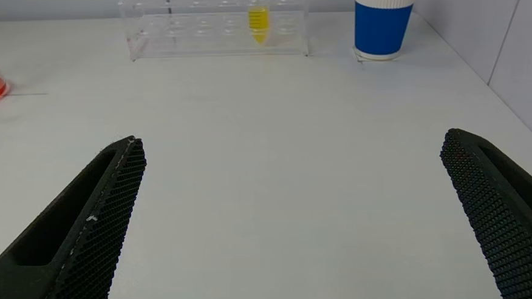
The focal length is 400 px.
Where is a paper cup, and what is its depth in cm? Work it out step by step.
Location: (382, 5)
Edges: (355, 15), (409, 15)
Size in the image = 409 − 355 = 54 px
True size ≈ 6.2 cm
Depth = focal length × true size / size in the image = 400 × 6.2 / 54 = 45.9 cm
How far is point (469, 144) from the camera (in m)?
0.11
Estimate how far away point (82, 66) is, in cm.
51.1
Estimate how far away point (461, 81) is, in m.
0.45
